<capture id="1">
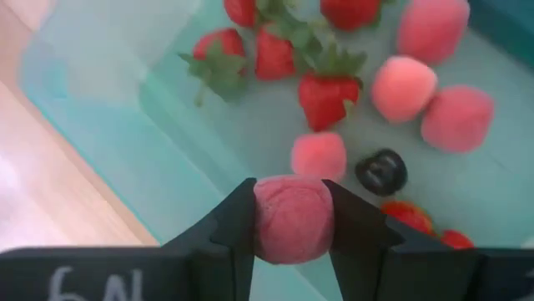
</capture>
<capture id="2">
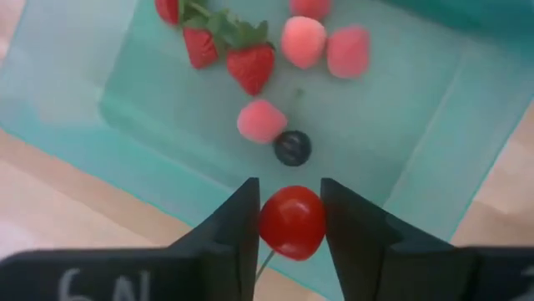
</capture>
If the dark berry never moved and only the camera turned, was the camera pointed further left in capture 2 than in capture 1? no
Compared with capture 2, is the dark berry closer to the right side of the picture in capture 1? yes
